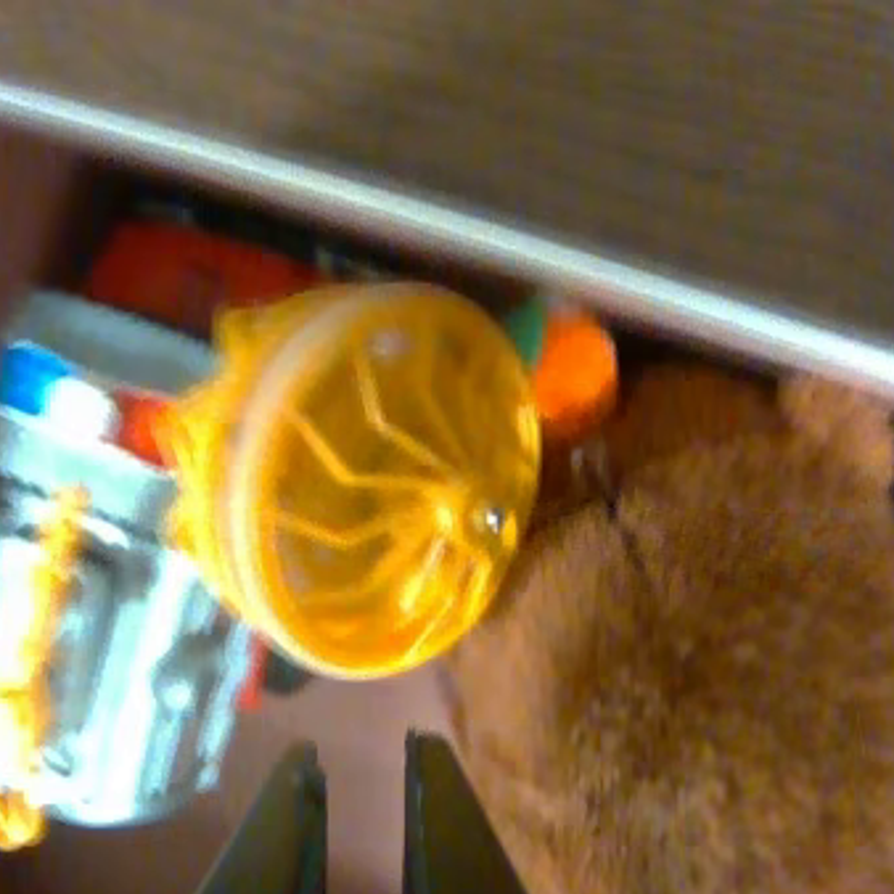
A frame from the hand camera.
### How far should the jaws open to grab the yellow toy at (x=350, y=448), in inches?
2.1

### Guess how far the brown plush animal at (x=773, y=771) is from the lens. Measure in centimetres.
10.1

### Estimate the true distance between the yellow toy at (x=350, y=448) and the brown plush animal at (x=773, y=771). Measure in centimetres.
6.4

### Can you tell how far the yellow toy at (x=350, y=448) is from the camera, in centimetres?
11.0

